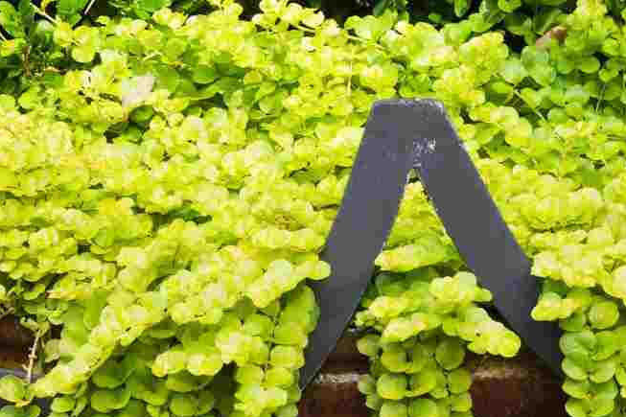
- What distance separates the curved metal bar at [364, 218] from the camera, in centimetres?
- 94.1 cm
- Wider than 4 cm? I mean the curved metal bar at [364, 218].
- no
